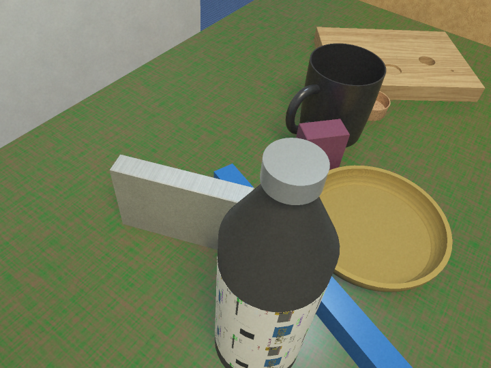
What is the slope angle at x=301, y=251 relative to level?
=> 63°
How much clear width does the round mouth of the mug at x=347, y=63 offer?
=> 0.08 m
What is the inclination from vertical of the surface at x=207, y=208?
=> 0°
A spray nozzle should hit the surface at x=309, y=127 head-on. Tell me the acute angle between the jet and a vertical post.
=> 0°
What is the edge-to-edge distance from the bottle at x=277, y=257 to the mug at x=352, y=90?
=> 0.18 m
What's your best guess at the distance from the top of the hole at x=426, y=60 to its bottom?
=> 0.01 m
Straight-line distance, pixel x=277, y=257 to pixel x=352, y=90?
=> 0.27 m
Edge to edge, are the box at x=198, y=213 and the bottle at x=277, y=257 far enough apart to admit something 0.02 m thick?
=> Yes
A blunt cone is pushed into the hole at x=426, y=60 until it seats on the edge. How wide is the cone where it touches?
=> 0.02 m
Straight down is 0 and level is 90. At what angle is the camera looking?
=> 42°
